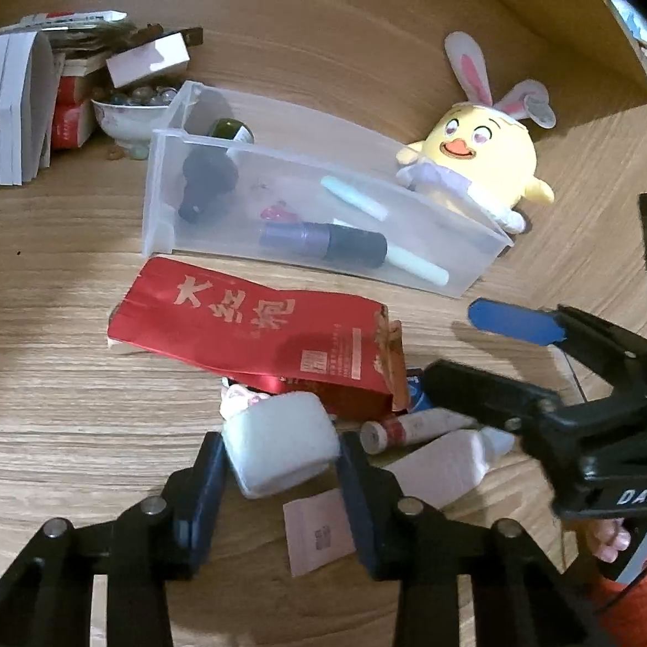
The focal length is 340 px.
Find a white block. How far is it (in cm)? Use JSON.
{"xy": [279, 440], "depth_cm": 10.4}
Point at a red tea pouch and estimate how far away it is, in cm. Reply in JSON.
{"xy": [256, 331], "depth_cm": 15.1}
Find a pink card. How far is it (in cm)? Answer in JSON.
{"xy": [319, 533], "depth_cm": 10.8}
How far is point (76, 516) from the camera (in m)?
0.095
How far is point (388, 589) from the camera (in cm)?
11.1
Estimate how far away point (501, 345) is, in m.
0.251
